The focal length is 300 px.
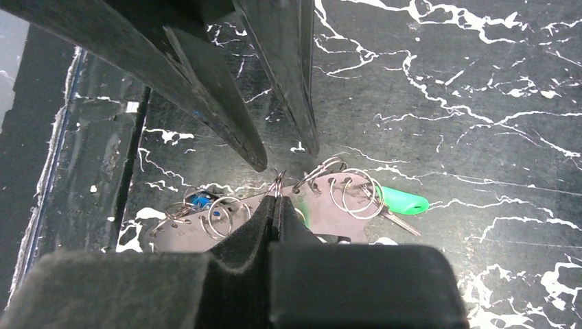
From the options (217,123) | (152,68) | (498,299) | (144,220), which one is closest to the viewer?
(152,68)

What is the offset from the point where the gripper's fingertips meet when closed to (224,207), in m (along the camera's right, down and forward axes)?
(-0.032, 0.006, 0.029)

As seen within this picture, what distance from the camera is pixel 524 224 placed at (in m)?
0.205

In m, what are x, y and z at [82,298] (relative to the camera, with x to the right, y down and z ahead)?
(-0.022, 0.014, 0.031)

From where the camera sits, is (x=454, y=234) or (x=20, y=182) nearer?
(x=454, y=234)

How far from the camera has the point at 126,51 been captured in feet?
0.302

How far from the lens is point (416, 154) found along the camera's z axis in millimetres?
218

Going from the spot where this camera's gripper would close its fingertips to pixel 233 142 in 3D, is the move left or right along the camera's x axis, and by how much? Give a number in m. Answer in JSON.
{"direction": "left", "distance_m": 0.018}

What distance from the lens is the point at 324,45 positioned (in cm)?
23.6

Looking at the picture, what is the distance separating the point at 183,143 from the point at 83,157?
0.089m

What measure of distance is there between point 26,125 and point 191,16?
224 millimetres

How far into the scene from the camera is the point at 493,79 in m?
0.219

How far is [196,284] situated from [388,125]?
0.694 ft

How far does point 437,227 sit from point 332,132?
10.1cm

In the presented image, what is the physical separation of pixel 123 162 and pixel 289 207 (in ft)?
0.593

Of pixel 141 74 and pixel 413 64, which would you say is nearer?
pixel 141 74

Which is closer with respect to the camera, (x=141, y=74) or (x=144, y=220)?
(x=141, y=74)

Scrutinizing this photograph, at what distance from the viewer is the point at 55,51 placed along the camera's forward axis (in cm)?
26.0

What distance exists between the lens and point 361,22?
236mm

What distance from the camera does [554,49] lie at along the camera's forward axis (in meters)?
0.218

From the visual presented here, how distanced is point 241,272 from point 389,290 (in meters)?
0.022

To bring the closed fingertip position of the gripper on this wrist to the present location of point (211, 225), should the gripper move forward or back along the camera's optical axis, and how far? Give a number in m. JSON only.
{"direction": "forward", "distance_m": 0.030}

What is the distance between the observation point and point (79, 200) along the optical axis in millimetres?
242

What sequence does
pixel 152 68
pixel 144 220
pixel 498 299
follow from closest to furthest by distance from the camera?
pixel 152 68 → pixel 498 299 → pixel 144 220

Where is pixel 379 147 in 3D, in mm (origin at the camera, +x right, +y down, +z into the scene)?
(66, -15, 221)

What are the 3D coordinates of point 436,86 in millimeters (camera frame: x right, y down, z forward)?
(110, -61, 223)

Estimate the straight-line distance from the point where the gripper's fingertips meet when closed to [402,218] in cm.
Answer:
11.0
